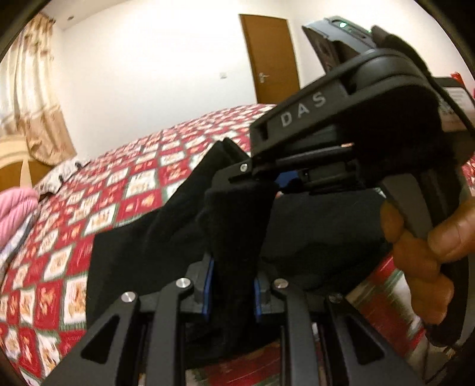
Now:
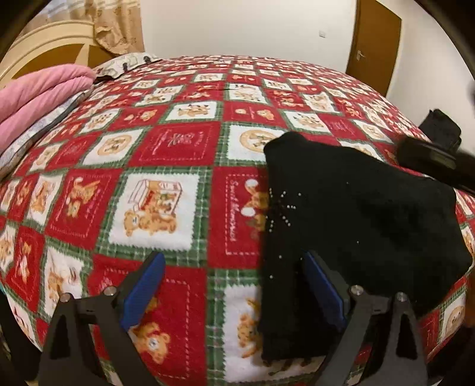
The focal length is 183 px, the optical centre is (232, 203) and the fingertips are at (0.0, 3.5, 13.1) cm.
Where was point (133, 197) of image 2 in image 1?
[70, 295]
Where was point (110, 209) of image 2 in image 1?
[61, 304]
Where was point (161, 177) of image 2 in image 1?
[81, 279]
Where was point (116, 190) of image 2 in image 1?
[63, 293]
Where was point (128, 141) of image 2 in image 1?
[65, 258]
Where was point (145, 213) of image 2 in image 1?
[76, 303]
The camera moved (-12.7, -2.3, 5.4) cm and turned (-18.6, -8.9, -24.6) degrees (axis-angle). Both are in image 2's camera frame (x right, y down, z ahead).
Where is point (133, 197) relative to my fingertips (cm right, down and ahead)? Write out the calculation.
In image 1: (70, 295)
Lens distortion: too large to triangulate
Depth by eye ≈ 14.6 cm
Right of the camera ≈ -8.9 cm
Down from the camera ≈ -0.6 cm
From the fingertips = (right, down, depth) - fingertips = (-8.9, -0.6, 14.6) - (0.0, 3.5, 13.1) = (-8.9, -4.1, 1.5) cm
If I closed now, would that point be between the fingertips? no
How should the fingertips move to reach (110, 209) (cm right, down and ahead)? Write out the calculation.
In image 1: (61, 304)
Lens distortion: too large to triangulate
Depth by eye ≈ 13.7 cm
Right of the camera ≈ -10.9 cm
Down from the camera ≈ 0.5 cm
From the fingertips = (right, down, depth) - fingertips = (-10.9, 0.5, 13.7) - (0.0, 3.5, 13.1) = (-10.9, -3.0, 0.6) cm
If I closed now, would that point be between the fingertips? no
